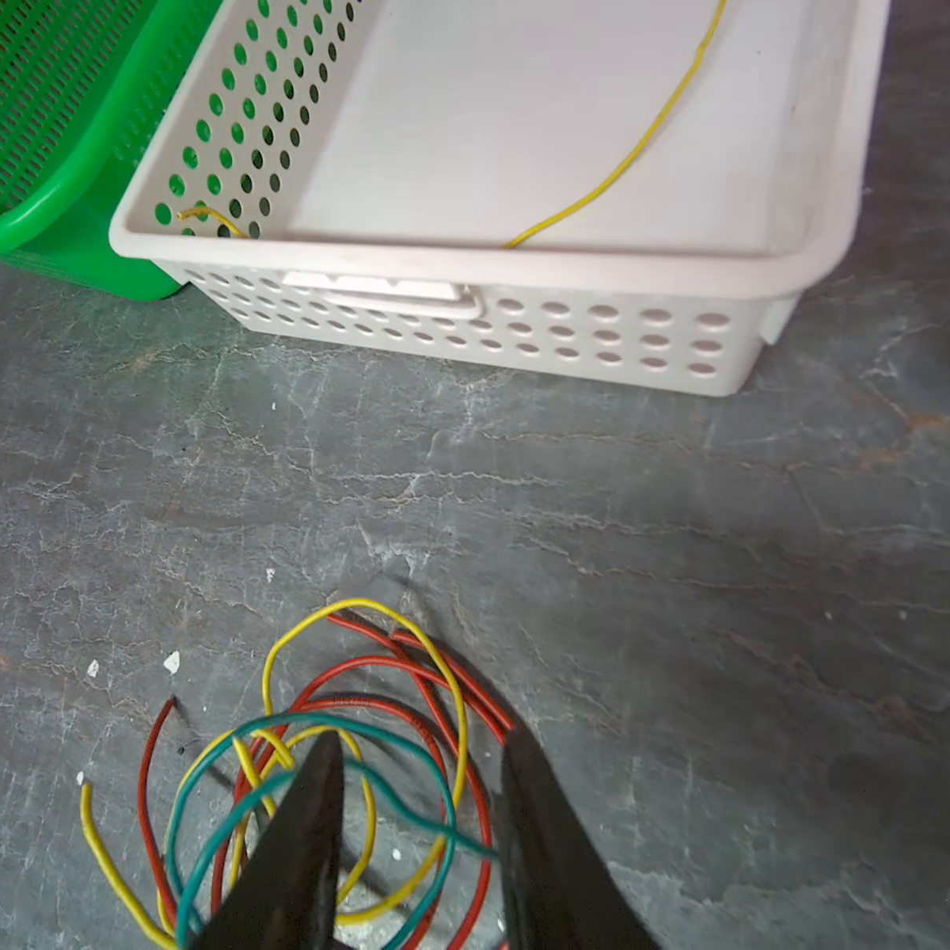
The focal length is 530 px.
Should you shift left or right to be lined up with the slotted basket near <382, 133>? left
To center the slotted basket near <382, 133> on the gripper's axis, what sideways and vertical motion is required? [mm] left: 20 mm; up: 110 mm
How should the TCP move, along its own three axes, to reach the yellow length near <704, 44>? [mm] right: 129 mm; up: 139 mm; forward: 232 mm
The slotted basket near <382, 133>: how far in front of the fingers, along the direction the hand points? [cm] roughly 28.4 cm
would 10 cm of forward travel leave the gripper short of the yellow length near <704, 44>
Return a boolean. true
